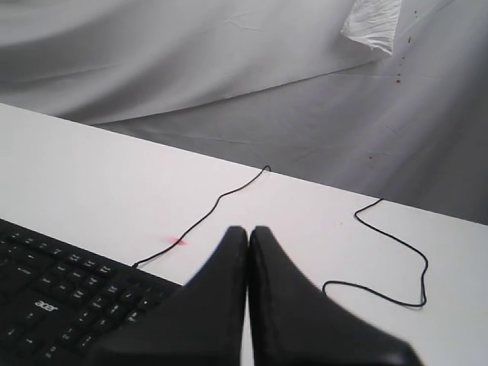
> How would the gripper need to translate, in its own coordinates, for its tips to touch the keyboard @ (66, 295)? Tell me briefly.
Approximately 16.6 cm left, 16.4 cm down and 19.4 cm forward.
